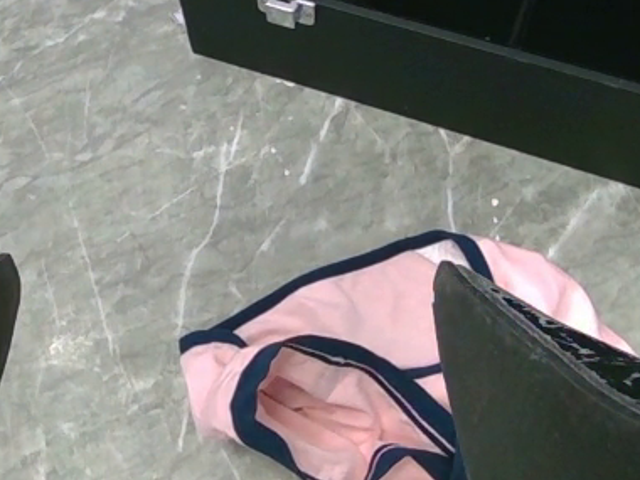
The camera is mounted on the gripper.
**Question:** What's the distance to the spot at [189, 428] from the camera position? [cm]
**Answer:** Roughly 34.8 cm.

**Question:** Which one is less deep in the scene, the spot at [627, 384] or the spot at [39, 400]?
**Answer:** The spot at [627, 384].

**Question:** Compute the depth of the spot at [167, 234] in camera coordinates. [cm]
**Answer:** Roughly 38.4 cm.

**Question:** Depth of the spot at [73, 405] from the viewer? [cm]
**Answer:** Roughly 35.0 cm.

**Question:** If I'm looking through this camera, how far away is the spot at [256, 336]? [cm]
**Answer:** Roughly 35.8 cm.

**Question:** Check whether the distance from the camera to the spot at [229, 470] is below 54 cm. Reply YES or NO.
**Answer:** YES.

**Question:** what's the real distance the spot at [39, 400] to the spot at [167, 234]
[cm]
**Answer:** Roughly 10.4 cm.

